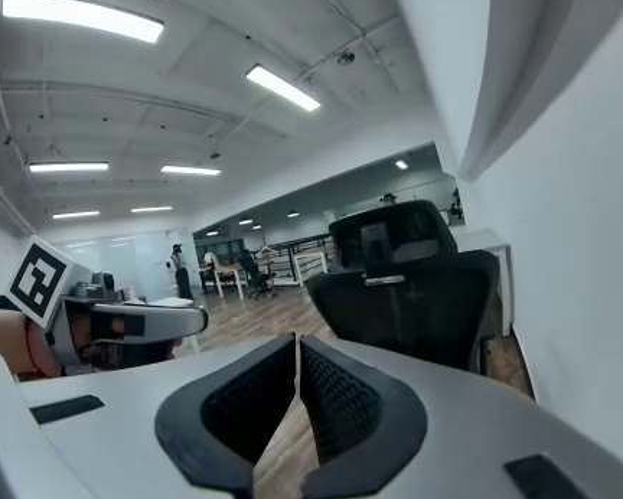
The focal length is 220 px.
What's the 3D distance point 404,310 to the chair at pixel 410,281?
roughly 3.9 inches
Which is more close to camera, point 404,310 or point 131,75?
point 404,310
Along the viewing direction, how far away is the chair at pixel 410,281?
roughly 19.6 inches
What's the depth of point 333,131 in this frame?
roughly 156.0 inches
Say whether point 319,29 is located less than 50 inches from the camera that shot this. Yes or no?
no
distance from camera to point 286,166?
roughly 186.9 inches
